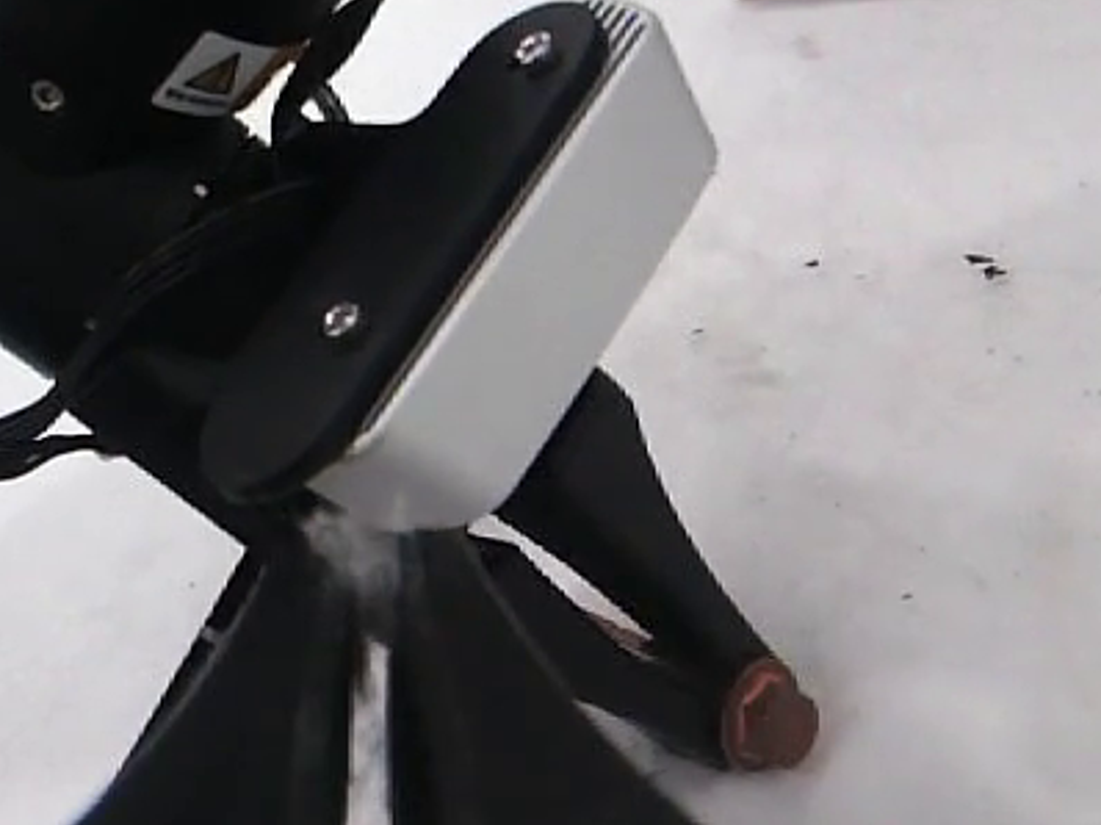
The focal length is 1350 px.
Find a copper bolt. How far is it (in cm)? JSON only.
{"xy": [770, 718], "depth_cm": 24.0}
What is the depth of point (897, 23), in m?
0.38
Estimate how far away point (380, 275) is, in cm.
15.8
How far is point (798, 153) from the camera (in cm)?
36.5
